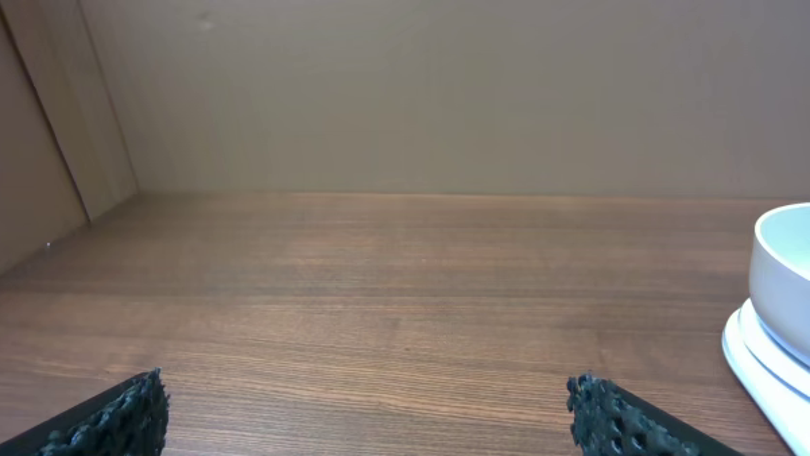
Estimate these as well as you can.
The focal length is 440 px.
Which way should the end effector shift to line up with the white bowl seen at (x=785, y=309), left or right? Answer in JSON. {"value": "right"}
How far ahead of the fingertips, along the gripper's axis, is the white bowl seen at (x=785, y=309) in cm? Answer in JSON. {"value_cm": 14.5}
